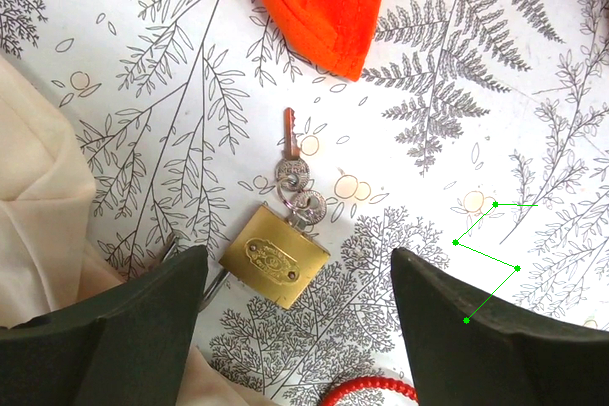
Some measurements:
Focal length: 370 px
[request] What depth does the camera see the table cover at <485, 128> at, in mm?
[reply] 161 millimetres
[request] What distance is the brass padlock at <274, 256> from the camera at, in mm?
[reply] 151 millimetres
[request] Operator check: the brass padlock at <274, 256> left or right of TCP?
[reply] Left
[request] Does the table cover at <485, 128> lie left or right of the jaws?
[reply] Right
